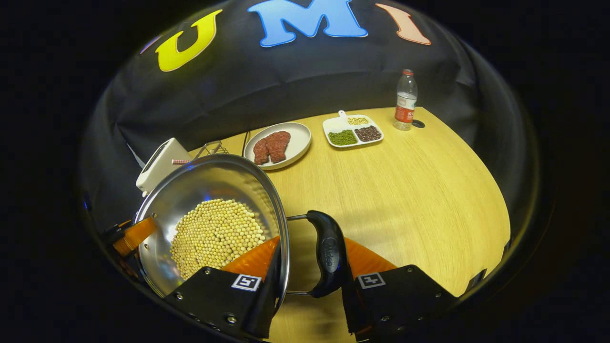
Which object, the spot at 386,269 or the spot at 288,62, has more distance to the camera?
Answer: spot at 288,62
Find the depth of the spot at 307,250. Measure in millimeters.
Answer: 234
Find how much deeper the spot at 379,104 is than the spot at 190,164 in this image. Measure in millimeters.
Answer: 299
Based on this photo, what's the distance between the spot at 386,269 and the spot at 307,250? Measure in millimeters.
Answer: 190
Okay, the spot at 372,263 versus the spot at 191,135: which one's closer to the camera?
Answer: spot at 372,263
